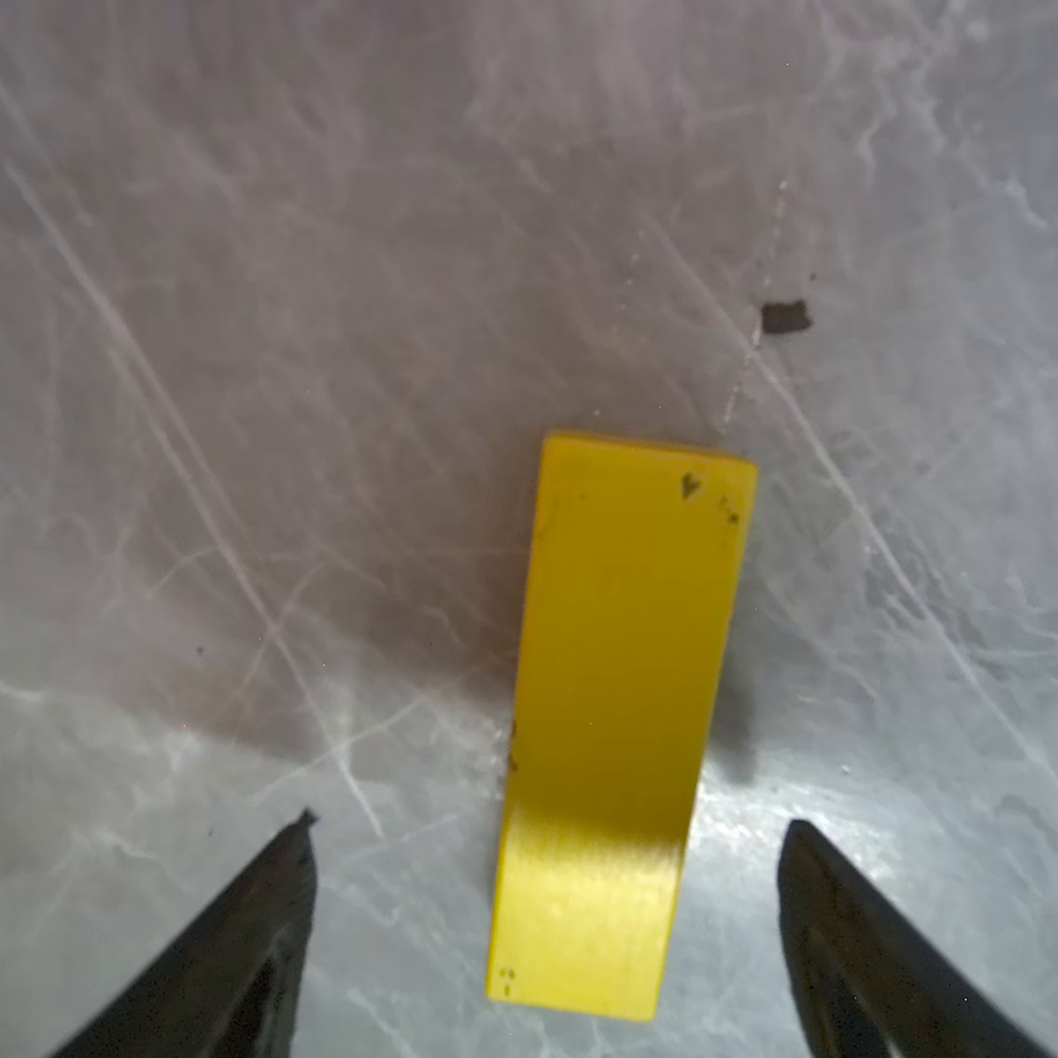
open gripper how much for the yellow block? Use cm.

Approximately 2.9 cm.

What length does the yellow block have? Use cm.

Approximately 9.0 cm.

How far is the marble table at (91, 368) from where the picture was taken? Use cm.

Approximately 9.4 cm.

